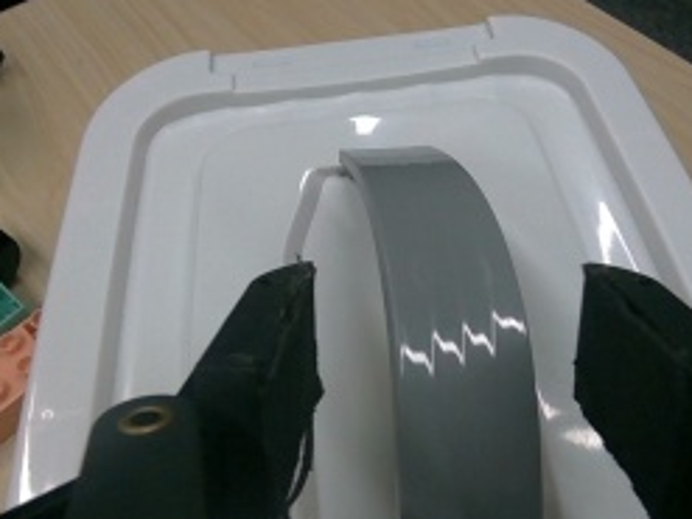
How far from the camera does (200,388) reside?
0.072m

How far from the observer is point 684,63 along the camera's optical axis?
37.1 cm

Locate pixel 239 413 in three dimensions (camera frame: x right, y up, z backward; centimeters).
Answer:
(-1.2, -1.8, -7.2)

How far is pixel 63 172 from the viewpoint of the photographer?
36.3cm

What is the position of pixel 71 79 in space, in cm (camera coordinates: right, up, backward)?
(-17.5, 11.5, -40.7)

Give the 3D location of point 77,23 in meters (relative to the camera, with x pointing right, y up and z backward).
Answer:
(-0.185, 0.164, -0.441)

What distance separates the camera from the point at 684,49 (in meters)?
1.283

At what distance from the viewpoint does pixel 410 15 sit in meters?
0.416

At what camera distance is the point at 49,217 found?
346mm

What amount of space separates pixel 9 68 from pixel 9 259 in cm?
17.2

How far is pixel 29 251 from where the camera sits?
334mm

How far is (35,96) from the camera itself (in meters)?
0.402

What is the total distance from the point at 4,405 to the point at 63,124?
18.8 centimetres

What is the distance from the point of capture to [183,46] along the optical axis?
0.417m
